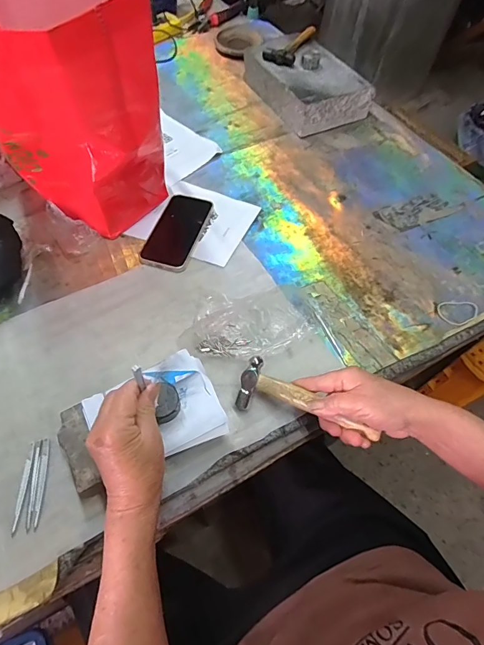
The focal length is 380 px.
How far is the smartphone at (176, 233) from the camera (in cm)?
60.1
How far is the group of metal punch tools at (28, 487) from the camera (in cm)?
41.7
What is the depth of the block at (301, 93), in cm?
76.8
